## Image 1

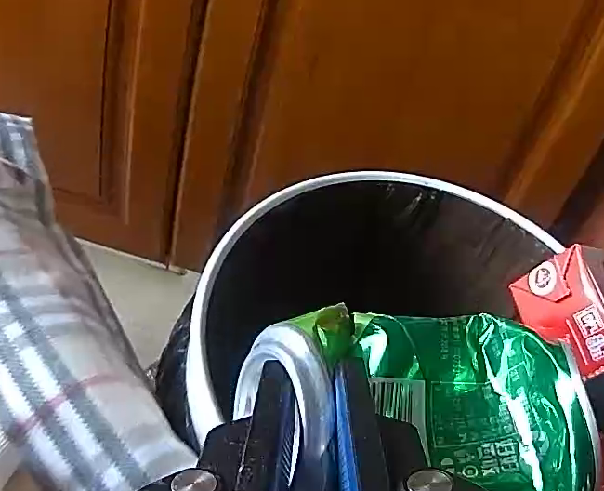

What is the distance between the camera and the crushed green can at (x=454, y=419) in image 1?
Around 0.120 m
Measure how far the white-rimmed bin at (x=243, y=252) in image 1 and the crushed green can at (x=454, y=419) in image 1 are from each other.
Around 0.130 m
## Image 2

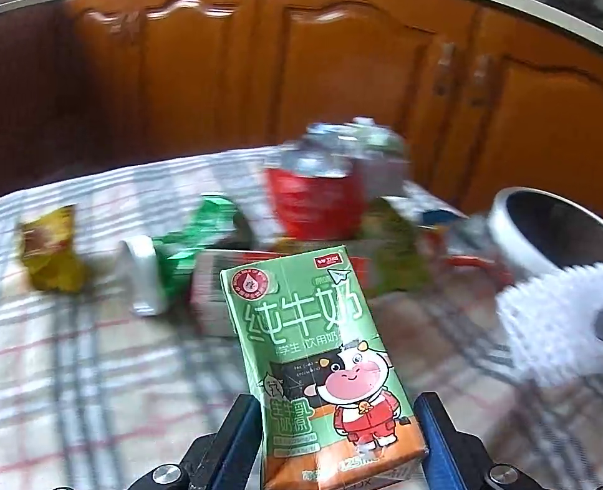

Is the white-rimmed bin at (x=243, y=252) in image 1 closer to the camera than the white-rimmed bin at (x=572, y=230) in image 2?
Yes
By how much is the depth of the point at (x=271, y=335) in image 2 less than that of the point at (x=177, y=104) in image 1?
0.485 m
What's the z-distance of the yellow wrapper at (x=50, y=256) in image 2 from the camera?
Around 0.207 m
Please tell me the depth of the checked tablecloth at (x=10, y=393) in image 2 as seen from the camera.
Around 0.157 m
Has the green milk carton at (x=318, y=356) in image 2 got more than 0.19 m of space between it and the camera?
No
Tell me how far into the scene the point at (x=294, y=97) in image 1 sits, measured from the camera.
Around 0.583 m
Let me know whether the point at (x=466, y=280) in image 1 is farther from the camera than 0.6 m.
No
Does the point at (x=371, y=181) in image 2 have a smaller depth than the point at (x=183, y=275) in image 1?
Yes
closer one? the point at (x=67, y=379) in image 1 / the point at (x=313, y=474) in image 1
The point at (x=313, y=474) in image 1
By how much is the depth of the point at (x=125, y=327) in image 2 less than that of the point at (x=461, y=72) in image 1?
0.327 m
